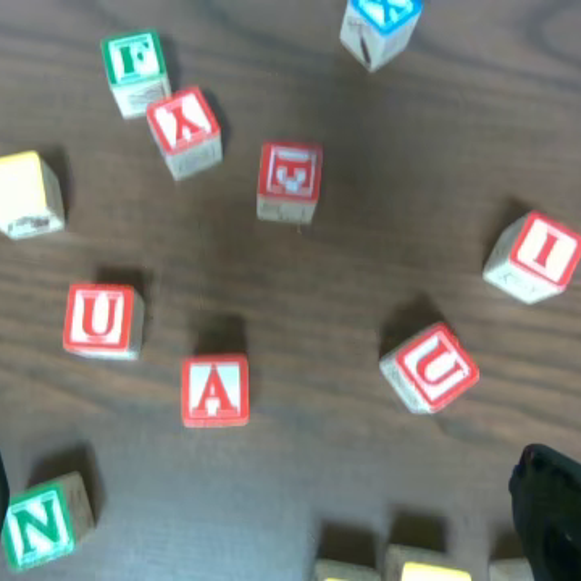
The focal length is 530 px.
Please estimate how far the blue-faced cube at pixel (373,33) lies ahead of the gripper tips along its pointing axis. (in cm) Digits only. 24.5
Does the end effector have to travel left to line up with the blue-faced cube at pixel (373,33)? no
